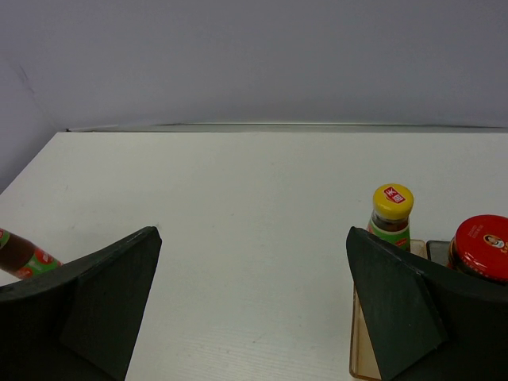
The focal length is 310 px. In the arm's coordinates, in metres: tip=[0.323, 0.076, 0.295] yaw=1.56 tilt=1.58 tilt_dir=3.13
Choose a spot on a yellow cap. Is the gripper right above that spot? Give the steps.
Yellow cap: pixel (394, 200)
Where the gripper would land: (310, 370)
Error right in the picture ~ 0.099 m
Error up in the picture ~ 0.087 m
Picture right, in the arm's axes = (cos(yaw), sin(yaw)) = (cos(1.56), sin(1.56)) = (0.011, 1.000)
Picture up, in the arm's axes = (-sin(yaw), cos(yaw)) = (-1.000, 0.011)
Move = error right * picture right + error up * picture up = 0.099 * (0.011, 1.000) + 0.087 * (-1.000, 0.011) = (-0.086, 0.100) m
Target = tip + move = (0.323, 0.076) + (-0.086, 0.100) = (0.237, 0.176) m
Distance to move = sqrt((-0.086)**2 + 0.100**2) = 0.132 m
Lined up (within 0.02 m)? 0.132 >= 0.02, so no
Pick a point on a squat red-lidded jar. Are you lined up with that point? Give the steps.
Squat red-lidded jar: pixel (479, 248)
Where the gripper would land: (310, 370)
Error right in the picture ~ 0.169 m
Error up in the picture ~ 0.063 m
Picture right, in the arm's axes = (cos(yaw), sin(yaw)) = (cos(1.56), sin(1.56)) = (0.011, 1.000)
Picture up, in the arm's axes = (-sin(yaw), cos(yaw)) = (-1.000, 0.011)
Move = error right * picture right + error up * picture up = 0.169 * (0.011, 1.000) + 0.063 * (-1.000, 0.011) = (-0.061, 0.170) m
Target = tip + move = (0.323, 0.076) + (-0.061, 0.170) = (0.262, 0.246) m
Distance to move = sqrt((-0.061)**2 + 0.170**2) = 0.181 m
Lined up (within 0.02 m)? 0.181 >= 0.02, so no
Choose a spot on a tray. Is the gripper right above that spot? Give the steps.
Tray: pixel (362, 363)
Where the gripper would land: (310, 370)
Error right in the picture ~ 0.057 m
Error up in the picture ~ -0.004 m
Picture right, in the arm's axes = (cos(yaw), sin(yaw)) = (cos(1.56), sin(1.56)) = (0.011, 1.000)
Picture up, in the arm's axes = (-sin(yaw), cos(yaw)) = (-1.000, 0.011)
Move = error right * picture right + error up * picture up = 0.057 * (0.011, 1.000) + (-0.004) * (-1.000, 0.011) = (0.005, 0.057) m
Target = tip + move = (0.323, 0.076) + (0.005, 0.057) = (0.328, 0.133) m
Distance to move = sqrt(0.005**2 + 0.057**2) = 0.057 m
Lined up (within 0.02 m)? 0.057 >= 0.02, so no
